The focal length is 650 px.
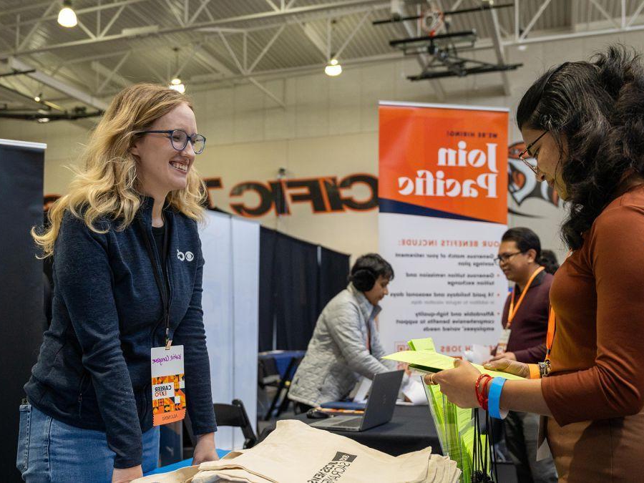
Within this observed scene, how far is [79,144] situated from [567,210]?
3.71ft

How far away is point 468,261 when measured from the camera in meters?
3.90

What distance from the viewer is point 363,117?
43.1ft

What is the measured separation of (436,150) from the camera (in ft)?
12.7

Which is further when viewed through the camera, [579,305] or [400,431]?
[400,431]

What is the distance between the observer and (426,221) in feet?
12.6

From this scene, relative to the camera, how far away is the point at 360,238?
1288 centimetres

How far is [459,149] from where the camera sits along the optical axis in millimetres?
3879

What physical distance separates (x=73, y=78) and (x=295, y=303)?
8444 millimetres

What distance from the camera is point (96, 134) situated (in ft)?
4.49

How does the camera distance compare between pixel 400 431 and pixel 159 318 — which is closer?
pixel 159 318

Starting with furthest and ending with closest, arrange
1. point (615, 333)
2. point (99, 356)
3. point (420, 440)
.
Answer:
point (420, 440) → point (99, 356) → point (615, 333)

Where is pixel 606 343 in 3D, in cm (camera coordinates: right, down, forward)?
(41, 15, 93)

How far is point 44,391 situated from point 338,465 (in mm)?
592

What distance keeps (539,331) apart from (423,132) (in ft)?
4.53

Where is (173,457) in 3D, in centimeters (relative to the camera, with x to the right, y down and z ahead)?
(-81, 117, 353)

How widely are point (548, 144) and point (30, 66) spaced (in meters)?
12.6

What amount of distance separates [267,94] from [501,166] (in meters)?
9.87

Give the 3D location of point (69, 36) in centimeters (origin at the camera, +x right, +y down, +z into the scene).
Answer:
(-446, -362, 1147)

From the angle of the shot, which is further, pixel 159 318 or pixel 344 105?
pixel 344 105

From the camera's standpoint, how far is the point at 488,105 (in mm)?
12421

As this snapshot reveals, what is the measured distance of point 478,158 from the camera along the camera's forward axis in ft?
12.8

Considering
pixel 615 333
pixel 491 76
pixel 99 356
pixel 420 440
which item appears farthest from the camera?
pixel 491 76
